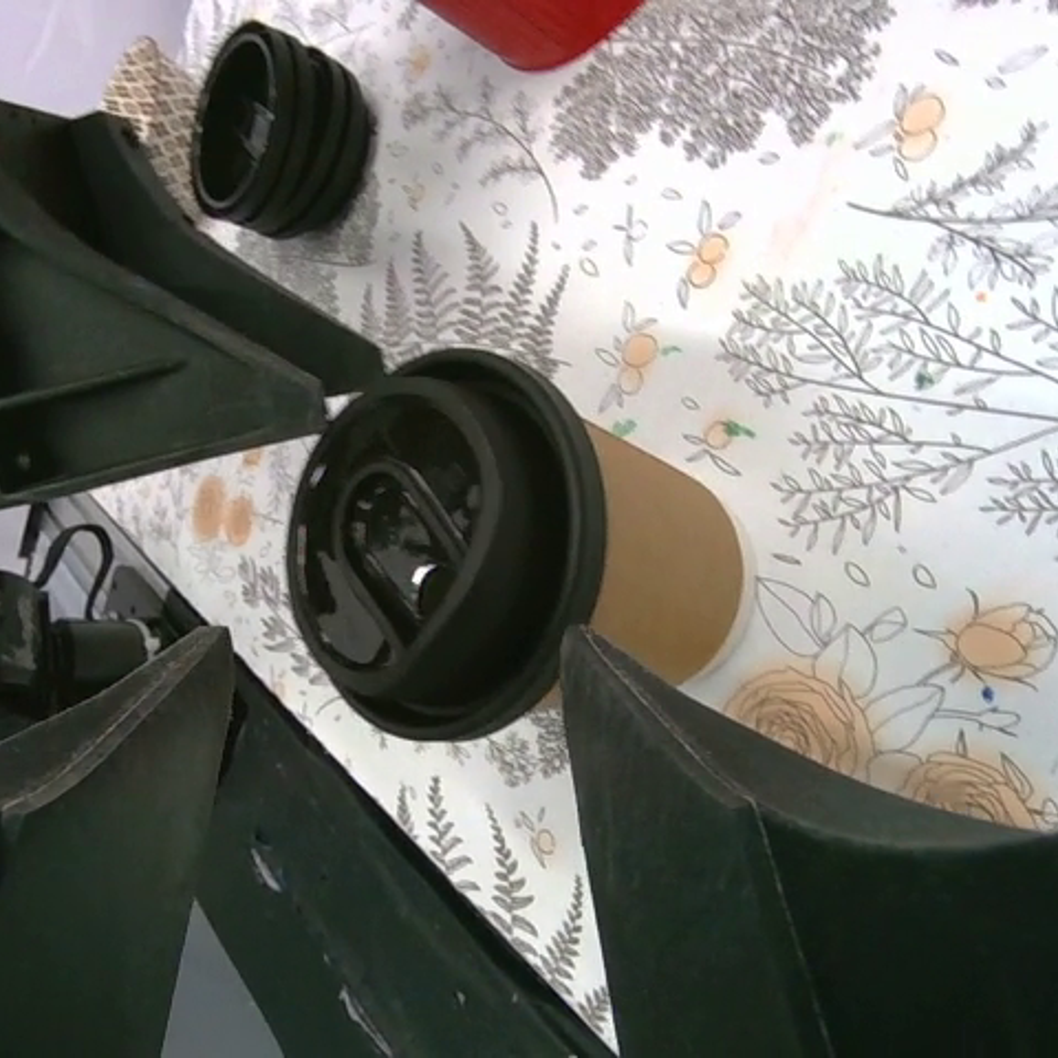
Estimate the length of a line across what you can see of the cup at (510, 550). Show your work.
True span ≈ 7.5 cm
Opposite edges: (458, 351), (548, 694)
Span in the image = √((548 − 458)² + (694 − 351)²) = 355 px
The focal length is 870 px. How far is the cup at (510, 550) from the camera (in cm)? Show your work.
Distance = focal length × true span / span in the image = 870 × 7.5 / 355 = 18.4 cm
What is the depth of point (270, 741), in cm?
42.4
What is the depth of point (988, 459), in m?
0.197
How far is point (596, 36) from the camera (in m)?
0.306
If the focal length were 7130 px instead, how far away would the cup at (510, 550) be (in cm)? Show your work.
Distance = focal length × true span / span in the image = 7130 × 7.5 / 355 = 150.6 cm
